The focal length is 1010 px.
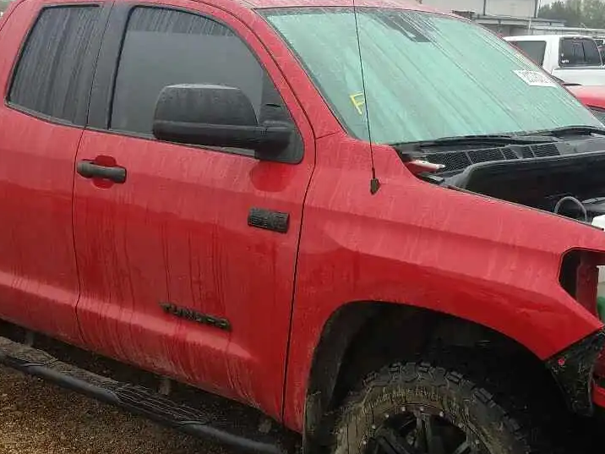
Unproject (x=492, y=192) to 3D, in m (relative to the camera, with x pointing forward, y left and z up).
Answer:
(3.30, -0.62, 0.11)

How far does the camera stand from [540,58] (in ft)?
54.9

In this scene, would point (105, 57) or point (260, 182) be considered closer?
point (260, 182)

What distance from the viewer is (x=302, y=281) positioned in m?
3.26

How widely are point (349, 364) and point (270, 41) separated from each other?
45.5 inches

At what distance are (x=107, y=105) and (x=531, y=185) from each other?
1.69m

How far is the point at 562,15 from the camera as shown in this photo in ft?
207

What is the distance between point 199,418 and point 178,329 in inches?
13.7

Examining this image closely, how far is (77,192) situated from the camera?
13.1ft

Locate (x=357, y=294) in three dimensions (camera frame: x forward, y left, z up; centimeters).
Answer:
(312, -17, -21)

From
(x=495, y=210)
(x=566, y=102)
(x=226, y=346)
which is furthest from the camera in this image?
(x=566, y=102)

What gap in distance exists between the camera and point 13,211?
14.1 feet

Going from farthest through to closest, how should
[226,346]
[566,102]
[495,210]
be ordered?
[566,102] → [226,346] → [495,210]

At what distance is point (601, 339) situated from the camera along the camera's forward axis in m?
2.66

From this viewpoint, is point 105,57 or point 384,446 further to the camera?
point 105,57

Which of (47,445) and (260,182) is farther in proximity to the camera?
(47,445)

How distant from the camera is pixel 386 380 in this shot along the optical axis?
313 centimetres

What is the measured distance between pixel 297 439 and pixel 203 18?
1.63 m

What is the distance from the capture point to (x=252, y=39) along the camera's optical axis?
3615 mm

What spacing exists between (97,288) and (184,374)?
21.3 inches

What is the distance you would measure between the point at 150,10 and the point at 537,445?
2280 mm

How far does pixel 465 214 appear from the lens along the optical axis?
295cm

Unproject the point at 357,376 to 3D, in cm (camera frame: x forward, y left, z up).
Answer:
(341, -19, -51)
